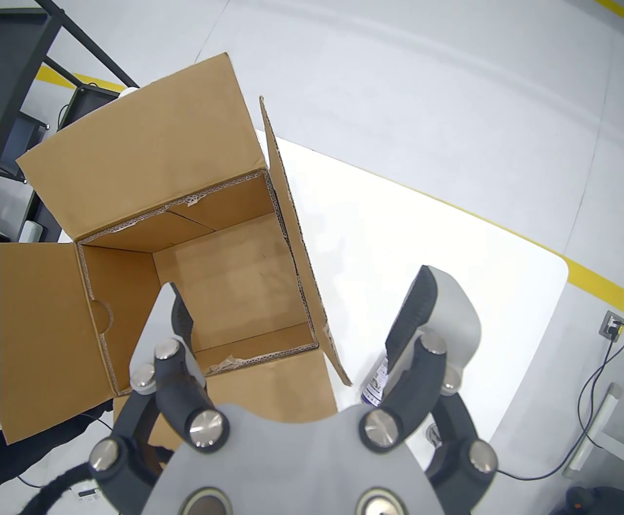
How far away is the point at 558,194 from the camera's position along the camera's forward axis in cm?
99.1

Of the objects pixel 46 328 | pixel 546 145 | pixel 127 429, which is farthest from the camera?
pixel 546 145

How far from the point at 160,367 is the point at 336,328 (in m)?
0.393

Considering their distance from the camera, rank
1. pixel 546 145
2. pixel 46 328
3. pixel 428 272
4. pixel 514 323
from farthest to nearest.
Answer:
pixel 546 145
pixel 514 323
pixel 46 328
pixel 428 272

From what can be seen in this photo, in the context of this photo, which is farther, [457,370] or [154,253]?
[154,253]

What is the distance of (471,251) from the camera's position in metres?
0.418

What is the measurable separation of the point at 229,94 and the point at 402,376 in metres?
0.313

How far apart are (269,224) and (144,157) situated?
219 mm

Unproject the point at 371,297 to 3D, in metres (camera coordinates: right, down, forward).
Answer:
(0.120, 0.078, 0.434)

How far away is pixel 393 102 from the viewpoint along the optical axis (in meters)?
1.085

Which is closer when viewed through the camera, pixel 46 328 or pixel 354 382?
pixel 46 328

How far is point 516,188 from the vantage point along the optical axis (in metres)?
1.012

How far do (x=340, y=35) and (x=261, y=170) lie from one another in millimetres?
1339

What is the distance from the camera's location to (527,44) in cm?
104.2

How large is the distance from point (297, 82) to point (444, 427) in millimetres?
1400

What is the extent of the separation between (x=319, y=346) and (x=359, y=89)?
1256 millimetres

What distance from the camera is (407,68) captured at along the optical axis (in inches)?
42.94

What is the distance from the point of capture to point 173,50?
119.4 centimetres

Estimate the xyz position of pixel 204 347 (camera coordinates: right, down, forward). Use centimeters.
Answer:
(-19.5, 17.6, 44.9)

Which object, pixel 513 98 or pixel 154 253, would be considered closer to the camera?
pixel 154 253

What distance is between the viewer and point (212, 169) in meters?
0.298

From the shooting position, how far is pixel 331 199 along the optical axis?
44.7cm

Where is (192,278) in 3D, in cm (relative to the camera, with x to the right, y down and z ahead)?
(-22.0, 4.6, 45.6)
